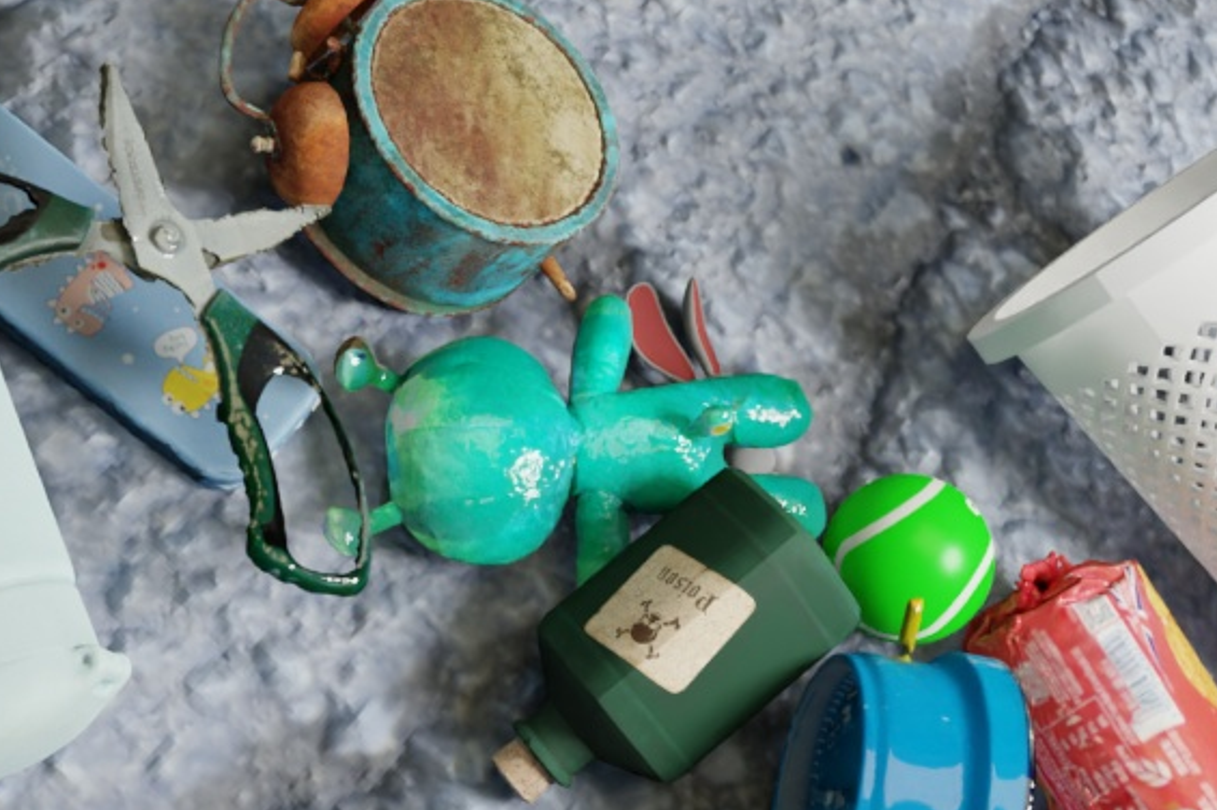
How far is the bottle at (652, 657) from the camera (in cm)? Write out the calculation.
Endpoints: (509, 784), (810, 534)
True span ≈ 13.5 cm
Span in pixels = sqrt((810 - 509)^2 + (784 - 534)^2) = 391 px
Focal length ≈ 1980 px
Depth = focal length * true span / span in pixels = 1980 * 13.5 / 391 = 68.4 cm
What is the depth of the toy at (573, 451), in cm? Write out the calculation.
Endpoints: (386, 480), (811, 407)
True span ≈ 15.6 cm
Span in pixels = sqrt((811 - 386)^2 + (480 - 407)^2) = 431 px
Depth = focal length * true span / span in pixels = 1980 * 15.6 / 431 = 71.7 cm
